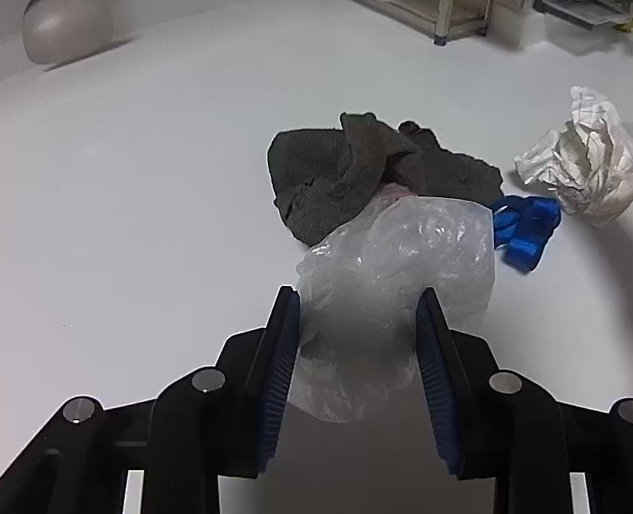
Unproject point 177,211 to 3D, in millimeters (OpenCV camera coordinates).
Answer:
(-81, -25, 242)

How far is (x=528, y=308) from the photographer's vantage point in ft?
0.656

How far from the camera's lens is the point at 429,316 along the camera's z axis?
10.7cm

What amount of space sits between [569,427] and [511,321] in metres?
0.137

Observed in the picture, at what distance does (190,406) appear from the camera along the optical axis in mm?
75

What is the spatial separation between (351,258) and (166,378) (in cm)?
10.6

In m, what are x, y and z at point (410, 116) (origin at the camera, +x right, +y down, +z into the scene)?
(0.069, -0.103, 0.305)

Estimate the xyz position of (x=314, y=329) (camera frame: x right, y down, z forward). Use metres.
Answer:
(-0.001, 0.021, 0.122)

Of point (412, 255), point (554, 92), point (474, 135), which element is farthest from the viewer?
point (554, 92)

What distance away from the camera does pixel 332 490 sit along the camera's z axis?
151 millimetres

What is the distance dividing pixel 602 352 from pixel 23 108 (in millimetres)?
473

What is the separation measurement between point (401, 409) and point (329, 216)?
93 millimetres

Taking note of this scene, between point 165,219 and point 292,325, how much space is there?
153mm

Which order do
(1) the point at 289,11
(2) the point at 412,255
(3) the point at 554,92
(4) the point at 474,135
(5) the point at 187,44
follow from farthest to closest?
(1) the point at 289,11, (5) the point at 187,44, (3) the point at 554,92, (4) the point at 474,135, (2) the point at 412,255

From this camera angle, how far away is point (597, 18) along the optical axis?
1.162 ft

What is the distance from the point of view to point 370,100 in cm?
31.9

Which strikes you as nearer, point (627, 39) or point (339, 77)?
point (339, 77)

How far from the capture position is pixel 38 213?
0.240 metres

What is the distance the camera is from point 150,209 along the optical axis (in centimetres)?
24.3

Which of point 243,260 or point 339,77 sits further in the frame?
point 339,77

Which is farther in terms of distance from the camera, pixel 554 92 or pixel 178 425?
pixel 554 92

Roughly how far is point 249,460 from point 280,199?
0.174 meters

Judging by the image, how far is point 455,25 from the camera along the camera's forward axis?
38.5 centimetres
